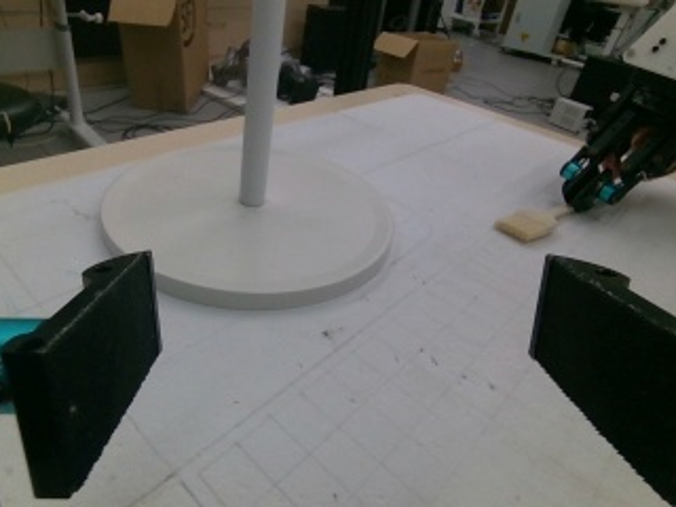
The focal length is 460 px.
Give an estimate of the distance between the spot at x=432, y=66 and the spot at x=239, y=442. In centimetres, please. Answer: 304.7cm
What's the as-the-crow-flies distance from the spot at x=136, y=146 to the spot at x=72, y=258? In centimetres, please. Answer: 17.8cm
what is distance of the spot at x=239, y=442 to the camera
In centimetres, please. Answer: 18.9cm
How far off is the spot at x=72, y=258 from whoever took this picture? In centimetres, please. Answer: 26.3cm
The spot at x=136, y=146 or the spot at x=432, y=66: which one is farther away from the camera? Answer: The spot at x=432, y=66
